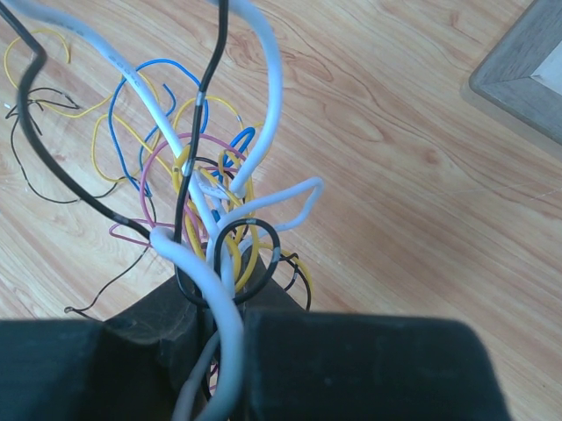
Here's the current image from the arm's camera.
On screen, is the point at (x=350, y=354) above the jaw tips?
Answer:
No.
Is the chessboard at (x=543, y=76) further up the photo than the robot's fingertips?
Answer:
Yes.
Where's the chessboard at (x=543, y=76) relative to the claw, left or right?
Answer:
From what I can see, right.
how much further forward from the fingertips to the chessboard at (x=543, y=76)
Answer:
Estimated 9.6 cm.
